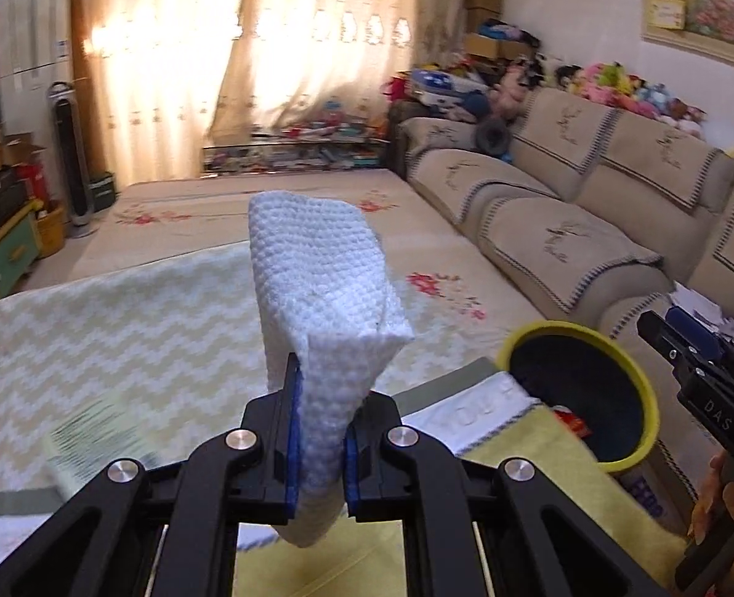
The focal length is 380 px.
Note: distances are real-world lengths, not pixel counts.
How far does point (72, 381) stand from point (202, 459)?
0.988 feet

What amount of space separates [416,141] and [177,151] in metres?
1.739

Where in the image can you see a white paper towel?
[330,288]

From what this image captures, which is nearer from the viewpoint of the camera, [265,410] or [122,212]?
[265,410]

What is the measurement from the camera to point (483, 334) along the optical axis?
121.3 cm

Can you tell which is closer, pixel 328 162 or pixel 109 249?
pixel 109 249

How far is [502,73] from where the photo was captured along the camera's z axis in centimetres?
220.6

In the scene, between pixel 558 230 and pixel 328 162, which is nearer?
pixel 558 230

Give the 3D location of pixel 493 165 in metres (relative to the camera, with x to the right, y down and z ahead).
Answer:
(0.684, -0.681, 1.831)

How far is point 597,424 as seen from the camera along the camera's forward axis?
0.464 m

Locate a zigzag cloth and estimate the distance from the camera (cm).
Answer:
(102, 337), 30.5 cm

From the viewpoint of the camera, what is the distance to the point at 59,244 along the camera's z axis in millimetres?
1692

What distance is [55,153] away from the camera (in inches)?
62.85

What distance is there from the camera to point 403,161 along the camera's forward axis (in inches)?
92.74

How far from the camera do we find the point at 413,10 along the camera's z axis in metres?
2.296

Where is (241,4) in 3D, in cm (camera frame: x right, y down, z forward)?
(-80.0, -205.0, 194.4)

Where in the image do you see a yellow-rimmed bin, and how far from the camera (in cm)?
(579, 398), 50.0 cm

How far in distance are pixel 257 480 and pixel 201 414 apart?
232mm

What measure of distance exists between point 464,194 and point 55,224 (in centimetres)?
230.2

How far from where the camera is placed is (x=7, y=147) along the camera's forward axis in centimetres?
121.7
